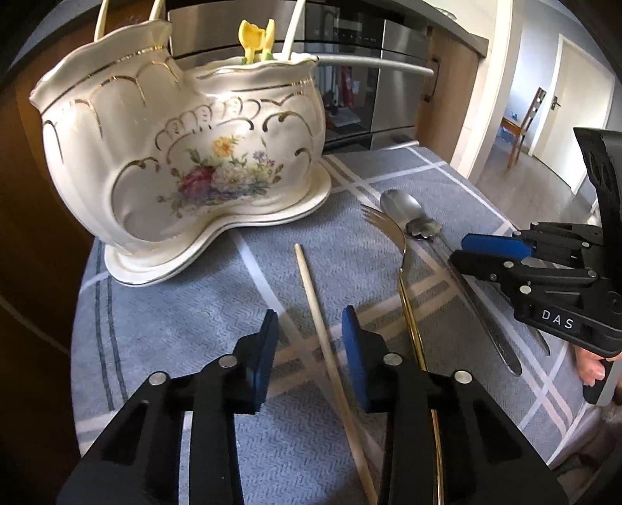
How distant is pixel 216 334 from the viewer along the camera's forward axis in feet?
0.409

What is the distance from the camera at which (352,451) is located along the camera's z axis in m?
0.087

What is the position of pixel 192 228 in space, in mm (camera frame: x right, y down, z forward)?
(-72, -17, 132)

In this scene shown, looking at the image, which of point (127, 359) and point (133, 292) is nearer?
point (127, 359)

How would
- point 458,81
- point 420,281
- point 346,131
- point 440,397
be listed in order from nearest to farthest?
point 440,397
point 420,281
point 346,131
point 458,81

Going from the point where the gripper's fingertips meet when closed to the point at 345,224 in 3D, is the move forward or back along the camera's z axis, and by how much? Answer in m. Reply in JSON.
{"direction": "forward", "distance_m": 0.052}

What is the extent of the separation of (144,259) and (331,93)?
40.9 centimetres

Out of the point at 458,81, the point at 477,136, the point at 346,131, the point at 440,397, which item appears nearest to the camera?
the point at 440,397

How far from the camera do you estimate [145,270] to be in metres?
0.122

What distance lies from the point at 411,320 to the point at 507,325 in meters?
0.087

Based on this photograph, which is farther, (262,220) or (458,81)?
(458,81)

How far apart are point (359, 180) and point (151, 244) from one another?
186mm

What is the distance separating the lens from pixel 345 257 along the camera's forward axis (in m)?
0.163

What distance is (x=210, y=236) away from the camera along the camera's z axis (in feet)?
0.462

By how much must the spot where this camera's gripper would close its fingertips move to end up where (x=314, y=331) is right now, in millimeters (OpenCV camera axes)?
(2, 7, -1)

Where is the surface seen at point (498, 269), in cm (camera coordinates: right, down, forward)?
(11.9, 0.8, 11.9)

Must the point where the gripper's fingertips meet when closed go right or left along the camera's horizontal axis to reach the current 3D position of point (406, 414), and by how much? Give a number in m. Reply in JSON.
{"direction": "right", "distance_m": 0.026}

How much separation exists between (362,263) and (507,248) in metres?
0.112

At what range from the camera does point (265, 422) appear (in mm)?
96

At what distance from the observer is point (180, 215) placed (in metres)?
0.116

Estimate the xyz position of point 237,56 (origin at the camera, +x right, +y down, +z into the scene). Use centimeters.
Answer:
(-5.2, -14.1, 11.9)

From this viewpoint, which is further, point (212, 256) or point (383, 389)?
point (212, 256)

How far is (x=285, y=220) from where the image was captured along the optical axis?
155 mm

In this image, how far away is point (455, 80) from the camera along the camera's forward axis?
0.518 metres

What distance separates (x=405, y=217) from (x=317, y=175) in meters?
0.076

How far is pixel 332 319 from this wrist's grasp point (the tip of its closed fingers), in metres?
0.013

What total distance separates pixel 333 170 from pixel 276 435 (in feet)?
0.738
